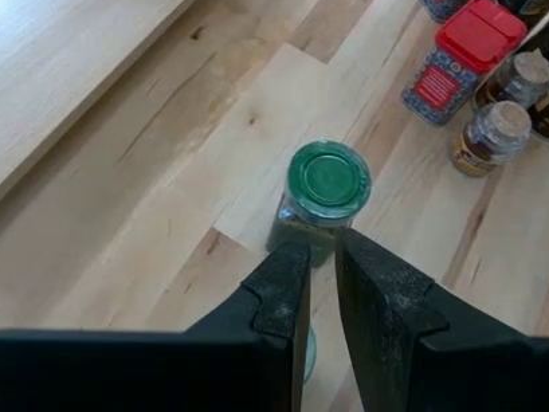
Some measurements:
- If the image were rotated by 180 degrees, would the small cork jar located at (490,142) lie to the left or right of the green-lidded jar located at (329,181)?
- Left.
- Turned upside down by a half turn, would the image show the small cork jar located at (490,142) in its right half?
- No.
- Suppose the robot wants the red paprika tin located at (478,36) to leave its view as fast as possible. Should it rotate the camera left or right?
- Left.
